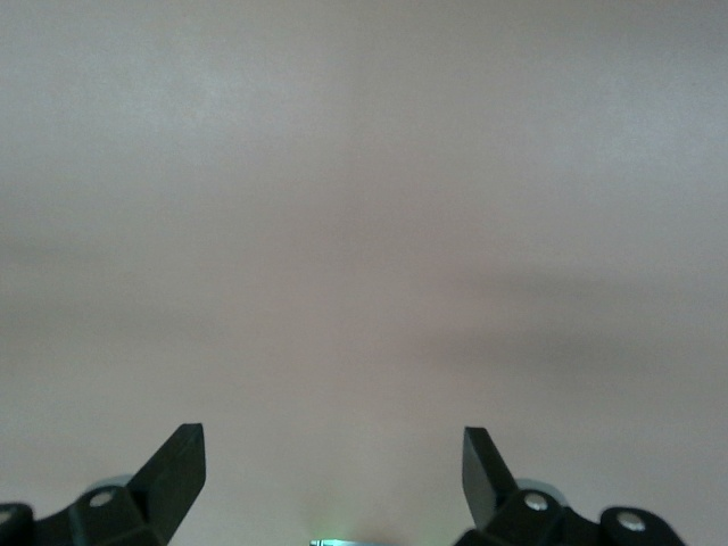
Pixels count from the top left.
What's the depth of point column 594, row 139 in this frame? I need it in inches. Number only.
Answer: 20.2
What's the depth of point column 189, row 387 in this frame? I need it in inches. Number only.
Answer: 23.9
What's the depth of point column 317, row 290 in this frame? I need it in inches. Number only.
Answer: 22.4
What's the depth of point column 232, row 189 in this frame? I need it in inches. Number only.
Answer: 21.1
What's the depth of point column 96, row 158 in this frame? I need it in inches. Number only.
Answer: 20.9
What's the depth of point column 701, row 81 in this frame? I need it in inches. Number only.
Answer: 19.5
